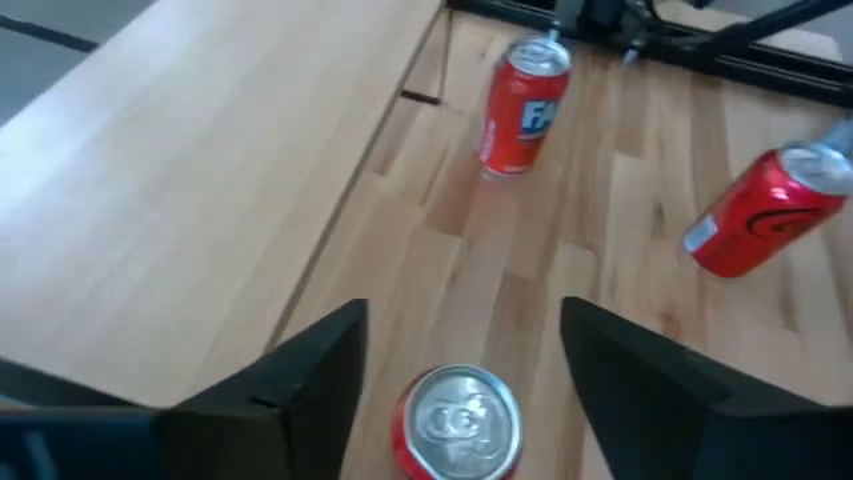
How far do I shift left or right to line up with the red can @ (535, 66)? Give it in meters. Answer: 0.076 m to the right.
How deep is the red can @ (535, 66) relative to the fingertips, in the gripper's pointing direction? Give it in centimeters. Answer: 28.9 cm.
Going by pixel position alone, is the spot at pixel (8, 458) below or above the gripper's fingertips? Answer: Below.
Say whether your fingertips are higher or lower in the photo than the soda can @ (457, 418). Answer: Higher.
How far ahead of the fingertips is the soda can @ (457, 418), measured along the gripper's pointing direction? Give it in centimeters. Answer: 6.2 cm.
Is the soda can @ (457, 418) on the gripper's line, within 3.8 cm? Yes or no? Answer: No.
